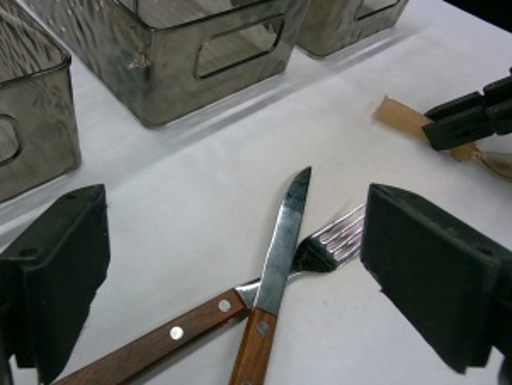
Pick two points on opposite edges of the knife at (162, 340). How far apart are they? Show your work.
Real span ~ 1.3 cm
Edges: (156, 329), (171, 356)
Span in pixels = sqrt((171 - 156)**2 + (356 - 329)**2) = 31 px
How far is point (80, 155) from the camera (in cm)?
22.9
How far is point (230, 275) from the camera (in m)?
0.202
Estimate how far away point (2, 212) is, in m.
0.205
